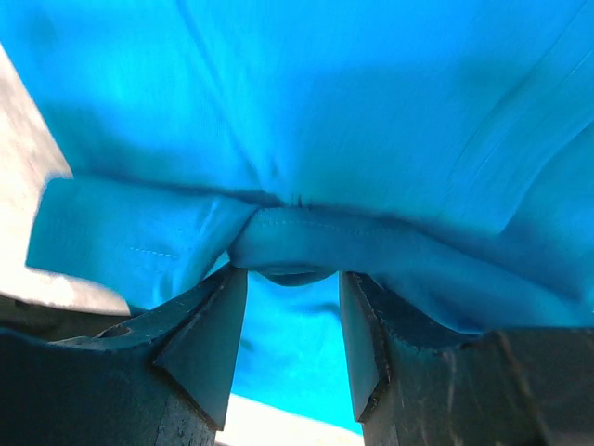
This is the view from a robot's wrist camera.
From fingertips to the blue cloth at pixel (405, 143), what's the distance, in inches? 2.7 in
